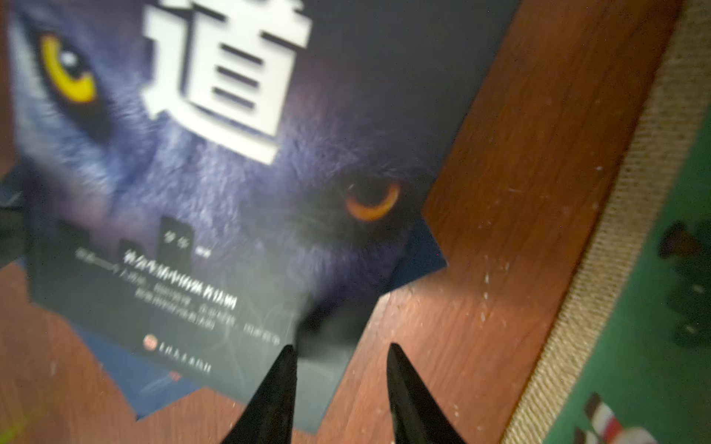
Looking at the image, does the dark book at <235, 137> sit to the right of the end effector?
no
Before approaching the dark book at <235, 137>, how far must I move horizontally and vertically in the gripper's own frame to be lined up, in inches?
left 1.4, then up 2.9
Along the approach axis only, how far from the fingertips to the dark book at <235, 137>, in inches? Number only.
0.6
